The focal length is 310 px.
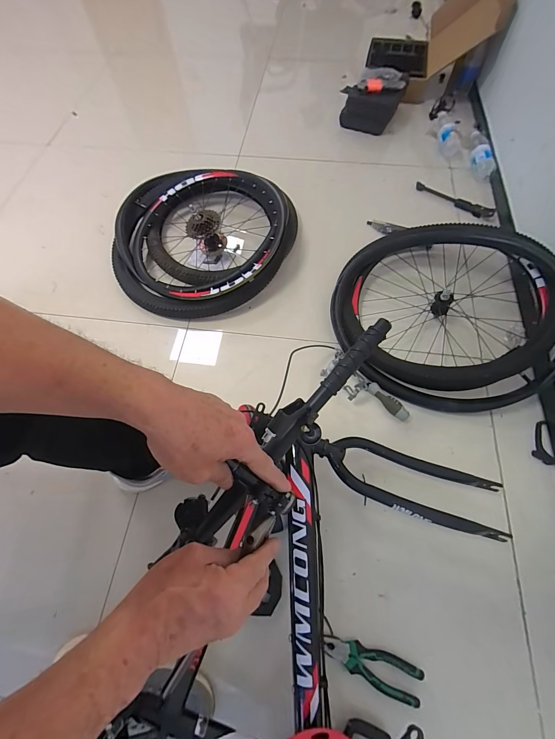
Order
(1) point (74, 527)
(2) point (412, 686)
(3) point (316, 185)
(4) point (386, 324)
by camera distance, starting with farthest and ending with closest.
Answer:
(3) point (316, 185) > (1) point (74, 527) > (2) point (412, 686) > (4) point (386, 324)

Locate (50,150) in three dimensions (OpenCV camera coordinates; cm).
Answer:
(-90.1, -87.0, 123.3)

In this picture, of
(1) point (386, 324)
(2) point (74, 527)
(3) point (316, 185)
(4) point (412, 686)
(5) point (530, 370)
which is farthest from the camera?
(3) point (316, 185)

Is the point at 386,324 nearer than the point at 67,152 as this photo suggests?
Yes

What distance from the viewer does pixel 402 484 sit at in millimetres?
705

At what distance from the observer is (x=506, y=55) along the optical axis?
3.378 ft

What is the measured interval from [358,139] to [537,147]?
599 millimetres

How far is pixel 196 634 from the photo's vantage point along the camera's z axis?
24.9 cm

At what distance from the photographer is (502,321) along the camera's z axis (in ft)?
2.568

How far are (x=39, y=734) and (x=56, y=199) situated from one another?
144.2cm

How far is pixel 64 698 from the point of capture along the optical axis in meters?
0.199

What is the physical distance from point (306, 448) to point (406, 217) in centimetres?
93.1

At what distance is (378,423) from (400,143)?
1.120 metres

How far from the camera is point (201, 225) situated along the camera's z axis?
0.885 m

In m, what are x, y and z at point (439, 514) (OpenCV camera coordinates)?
(0.297, 0.266, 0.572)

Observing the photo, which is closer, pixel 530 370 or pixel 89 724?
pixel 89 724

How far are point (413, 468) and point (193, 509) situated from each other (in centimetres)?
44.3

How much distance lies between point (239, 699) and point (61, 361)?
0.751 m

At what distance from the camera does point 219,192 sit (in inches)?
42.47

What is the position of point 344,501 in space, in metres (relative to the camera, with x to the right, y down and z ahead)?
(0.146, 0.290, 0.682)

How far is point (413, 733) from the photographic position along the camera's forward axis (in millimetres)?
412

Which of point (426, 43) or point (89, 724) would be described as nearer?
point (89, 724)

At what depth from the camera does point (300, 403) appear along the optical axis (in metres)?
0.404
